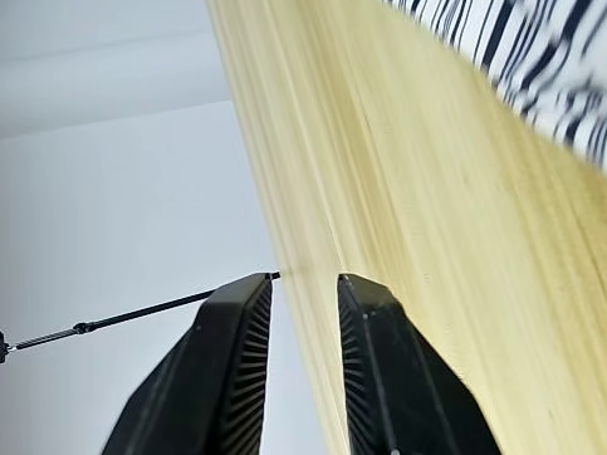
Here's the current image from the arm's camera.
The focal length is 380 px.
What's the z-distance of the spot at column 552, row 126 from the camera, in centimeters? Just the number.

11.1

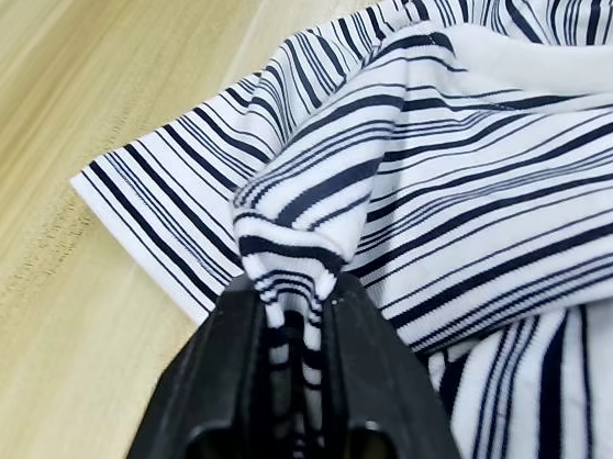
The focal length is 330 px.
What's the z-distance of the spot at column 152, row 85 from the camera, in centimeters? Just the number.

18.3

